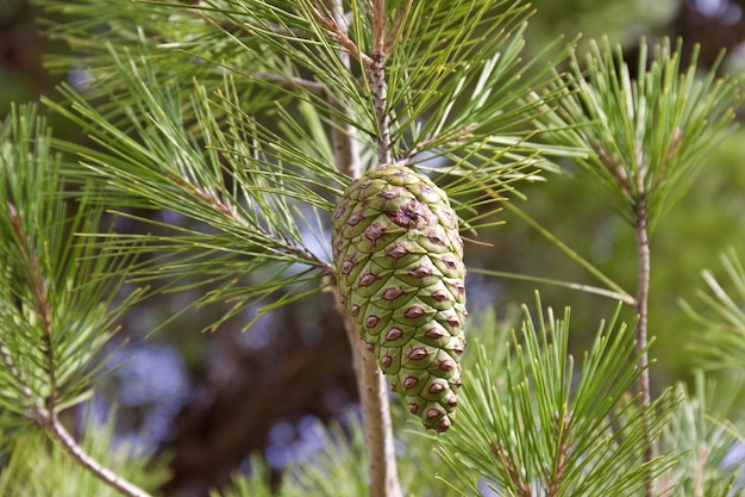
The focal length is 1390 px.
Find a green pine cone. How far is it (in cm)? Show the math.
Pixel: (406, 285)
Endpoints: (380, 168), (437, 430)
Apparent size = √((437 − 380)² + (430 − 168)²) = 268 px
Actual size ≈ 9.8 cm
Distance = focal length × actual size / apparent size = 1390 × 9.8 / 268 = 50.8 cm
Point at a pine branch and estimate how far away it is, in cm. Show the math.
Pixel: (644, 322)
Endpoints: (642, 193), (649, 496)
Apparent size = √((649 − 642)² + (496 − 193)²) = 303 px
Actual size ≈ 13.6 cm
Distance = focal length × actual size / apparent size = 1390 × 13.6 / 303 = 62.4 cm
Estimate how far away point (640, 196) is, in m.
0.653
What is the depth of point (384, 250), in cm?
50.6
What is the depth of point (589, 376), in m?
0.548
